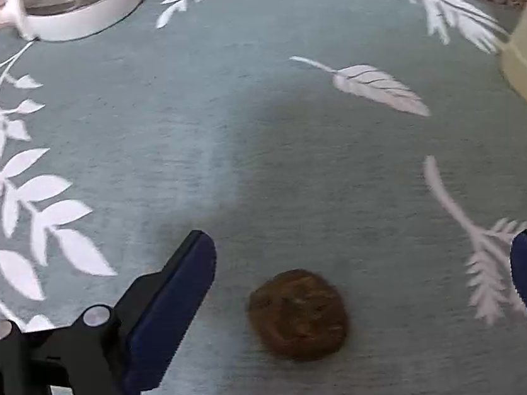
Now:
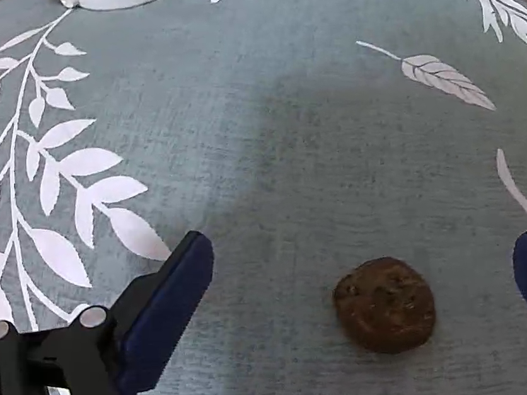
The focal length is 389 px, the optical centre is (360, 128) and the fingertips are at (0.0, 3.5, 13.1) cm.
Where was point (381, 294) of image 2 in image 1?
[288, 305]
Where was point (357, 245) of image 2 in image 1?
[278, 258]
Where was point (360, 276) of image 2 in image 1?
[270, 288]
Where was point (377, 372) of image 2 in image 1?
[293, 379]
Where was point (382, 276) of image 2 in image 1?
[289, 288]
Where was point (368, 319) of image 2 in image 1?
[278, 329]
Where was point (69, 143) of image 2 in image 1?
[26, 172]
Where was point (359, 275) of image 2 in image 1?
[269, 287]
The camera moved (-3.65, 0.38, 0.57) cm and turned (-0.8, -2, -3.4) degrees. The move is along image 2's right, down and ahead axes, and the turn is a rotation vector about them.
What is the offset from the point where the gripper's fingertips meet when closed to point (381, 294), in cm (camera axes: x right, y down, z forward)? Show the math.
Same point in image 1: (288, 305)
Lens distortion: too large to triangulate
Depth ~ 14.1 cm
Right of the camera ~ 0.8 cm
Down from the camera ~ 6.4 cm
From the fingertips = (right, down, depth) - fingertips = (0.8, 6.4, 14.1) - (0.0, 3.5, 13.1) = (0.8, 2.9, 1.0) cm
Is that point where the fingertips would close? no
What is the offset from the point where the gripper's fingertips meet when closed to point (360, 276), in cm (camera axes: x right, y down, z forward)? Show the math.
Same point in image 1: (270, 288)
Lens distortion: too large to triangulate
Depth ~ 14.8 cm
Right of the camera ~ 0.0 cm
Down from the camera ~ 5.9 cm
From the fingertips = (right, down, depth) - fingertips = (0.0, 5.9, 14.8) - (0.0, 3.5, 13.1) = (0.0, 2.4, 1.7) cm
Is that point where the fingertips would close? no
